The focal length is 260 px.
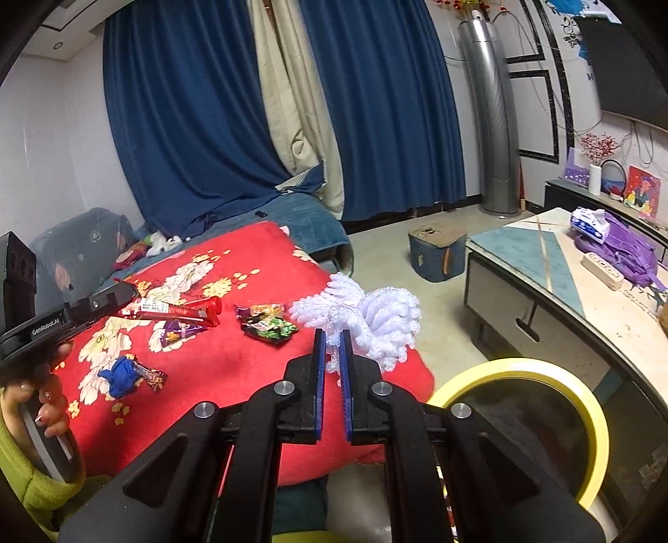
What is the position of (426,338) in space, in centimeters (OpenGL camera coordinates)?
(39.6, -27.0, -100.0)

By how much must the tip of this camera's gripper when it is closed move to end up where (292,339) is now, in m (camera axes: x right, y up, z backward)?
(-0.051, -0.046, -0.187)

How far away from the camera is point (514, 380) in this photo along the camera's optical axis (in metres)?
0.264

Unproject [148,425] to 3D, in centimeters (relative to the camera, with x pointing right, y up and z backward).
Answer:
(-22.2, -18.2, -20.9)

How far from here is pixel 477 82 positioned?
141.6cm

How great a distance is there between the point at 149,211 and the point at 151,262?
1.741 feet

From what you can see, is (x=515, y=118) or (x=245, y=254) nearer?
(x=245, y=254)

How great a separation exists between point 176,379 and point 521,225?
110.3 centimetres

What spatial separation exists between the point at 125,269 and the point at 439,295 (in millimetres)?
1827

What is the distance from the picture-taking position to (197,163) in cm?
149.6

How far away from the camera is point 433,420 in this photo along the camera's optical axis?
2.67 inches

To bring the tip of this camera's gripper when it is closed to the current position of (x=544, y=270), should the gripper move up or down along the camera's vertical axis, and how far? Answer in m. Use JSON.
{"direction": "up", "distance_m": 0.048}

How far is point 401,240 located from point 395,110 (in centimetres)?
102.5

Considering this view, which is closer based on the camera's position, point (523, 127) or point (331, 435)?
point (331, 435)

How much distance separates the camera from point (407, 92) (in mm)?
1570

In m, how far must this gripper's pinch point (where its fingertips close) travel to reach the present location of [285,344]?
0.197

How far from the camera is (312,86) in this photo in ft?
4.640

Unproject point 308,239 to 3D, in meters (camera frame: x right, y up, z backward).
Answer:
(-0.095, 0.146, -1.051)

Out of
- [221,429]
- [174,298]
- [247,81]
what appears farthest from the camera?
[247,81]

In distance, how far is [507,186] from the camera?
5.671 feet

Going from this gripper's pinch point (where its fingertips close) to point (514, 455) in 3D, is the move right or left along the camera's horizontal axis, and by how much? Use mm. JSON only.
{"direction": "right", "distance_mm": 47}

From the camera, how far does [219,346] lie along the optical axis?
329 mm

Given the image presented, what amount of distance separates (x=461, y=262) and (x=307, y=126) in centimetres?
130.6

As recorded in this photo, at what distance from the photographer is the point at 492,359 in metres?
0.792

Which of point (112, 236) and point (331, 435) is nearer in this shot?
point (331, 435)

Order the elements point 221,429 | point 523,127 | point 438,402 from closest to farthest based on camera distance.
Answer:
point 221,429 < point 438,402 < point 523,127

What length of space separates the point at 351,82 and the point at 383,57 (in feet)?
1.213
